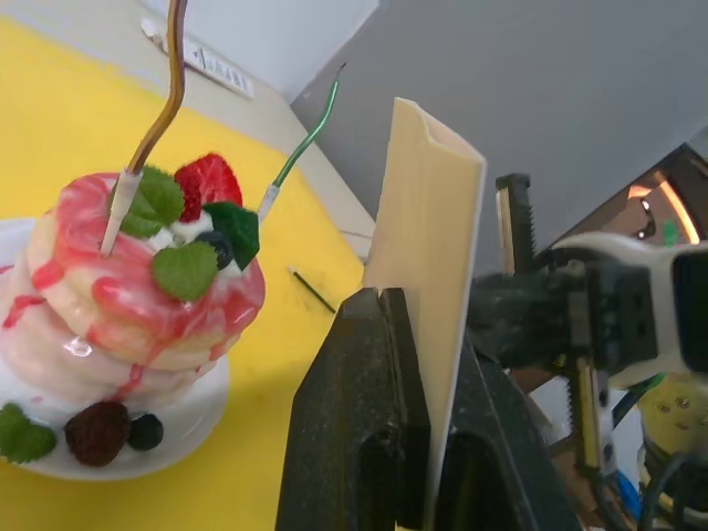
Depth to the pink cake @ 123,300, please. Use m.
0.133
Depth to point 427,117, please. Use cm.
7.2
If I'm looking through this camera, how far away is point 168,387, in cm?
16.4
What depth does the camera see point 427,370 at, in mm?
61
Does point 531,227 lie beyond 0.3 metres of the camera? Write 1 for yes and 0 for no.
0
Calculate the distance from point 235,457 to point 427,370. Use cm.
17.1
